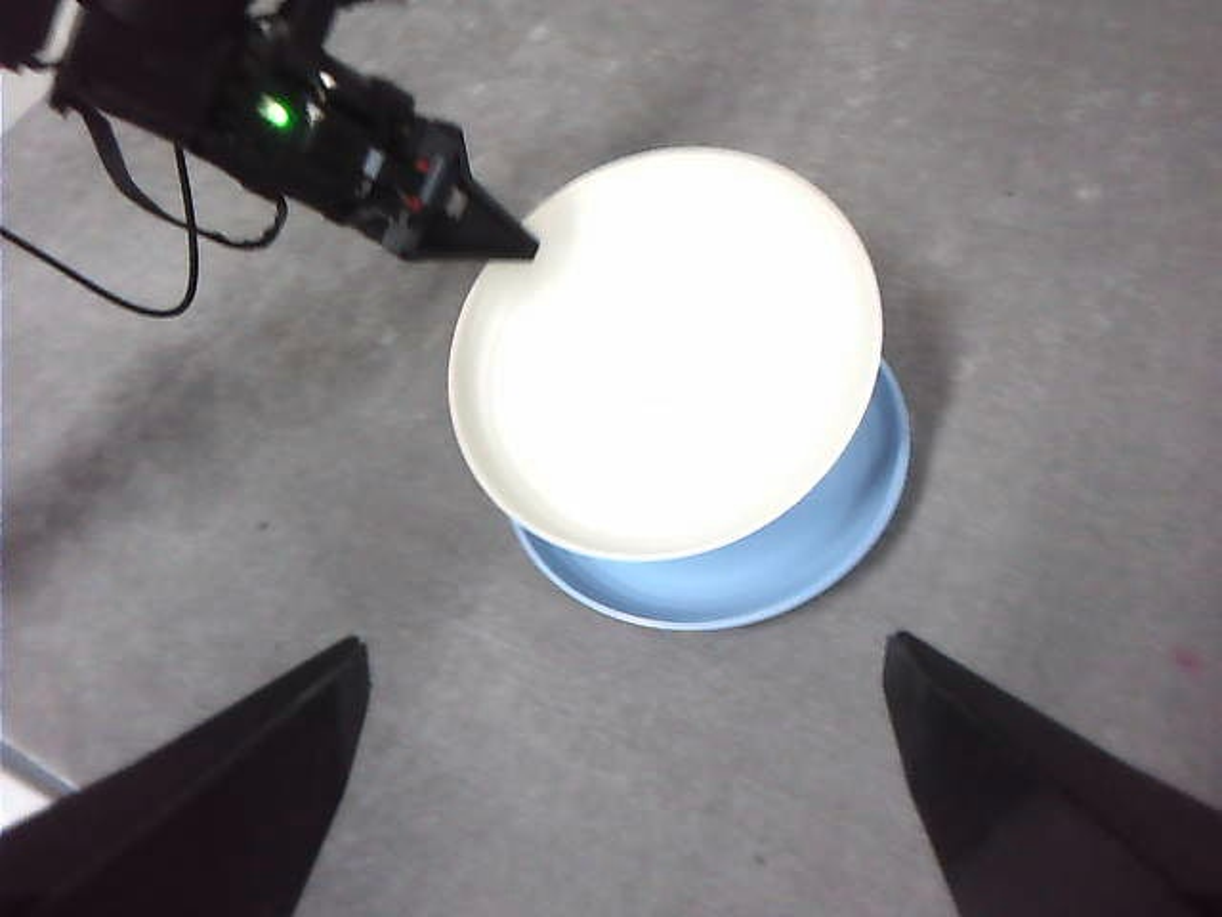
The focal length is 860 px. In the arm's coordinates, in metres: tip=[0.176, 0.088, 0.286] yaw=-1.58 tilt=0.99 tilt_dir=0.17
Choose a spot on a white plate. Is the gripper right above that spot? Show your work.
White plate: at (667, 352)
Going straight down, the gripper lands at: (790, 905)
Gap right in the picture ≈ -0.029 m
Gap up in the picture ≈ 0.221 m
Picture right, in the arm's axes = (cos(yaw), sin(yaw)) = (cos(-1.58), sin(-1.58)) = (-0.009, -1.000)
Picture up, in the arm's axes = (-sin(yaw), cos(yaw)) = (1.000, -0.009)
Move = gap right * picture right + gap up * picture up = -0.029 * (-0.009, -1.000) + 0.221 * (1.000, -0.009) = (0.221, 0.027) m
Target = tip + move = (0.176, 0.088) + (0.221, 0.027) = (0.397, 0.115) m
Distance to move = sqrt(0.221^2 + 0.027^2) = 0.223 m
Lined up (within 0.02 m)? 0.223 >= 0.02, so no
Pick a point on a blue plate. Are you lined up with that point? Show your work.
Blue plate: at (841, 526)
Going straight down, the gripper lands at: (790, 905)
Gap right in the picture ≈ 0.040 m
Gap up in the picture ≈ 0.155 m
Picture right, in the arm's axes = (cos(yaw), sin(yaw)) = (cos(-1.58), sin(-1.58)) = (-0.009, -1.000)
Picture up, in the arm's axes = (-sin(yaw), cos(yaw)) = (1.000, -0.009)
Move = gap right * picture right + gap up * picture up = 0.040 * (-0.009, -1.000) + 0.155 * (1.000, -0.009) = (0.155, -0.041) m
Target = tip + move = (0.176, 0.088) + (0.155, -0.041) = (0.331, 0.047) m
Distance to move = sqrt(0.155^2 + (-0.041)^2) = 0.160 m
Lined up (within 0.02 m)? 0.160 >= 0.02, so no
